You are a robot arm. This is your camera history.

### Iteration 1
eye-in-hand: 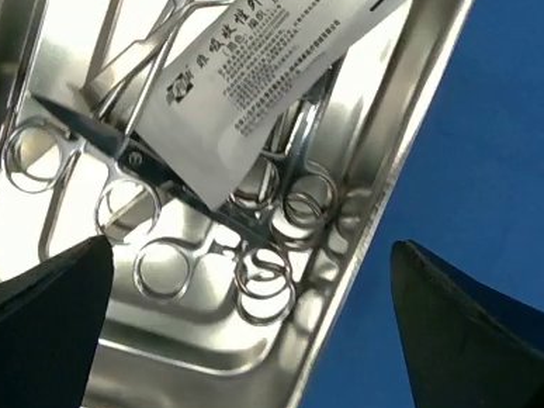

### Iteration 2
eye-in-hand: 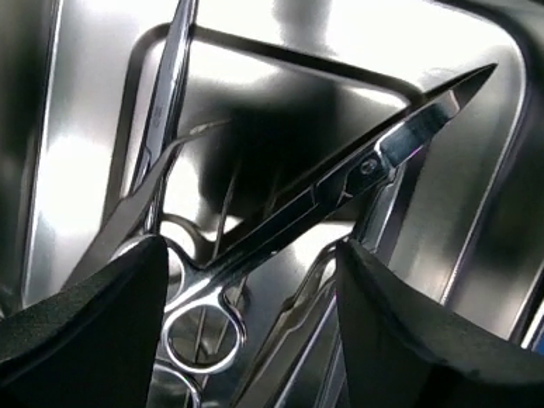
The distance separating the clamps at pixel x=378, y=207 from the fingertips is 4.8 centimetres.
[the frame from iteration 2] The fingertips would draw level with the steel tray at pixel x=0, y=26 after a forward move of 3.9 centimetres.
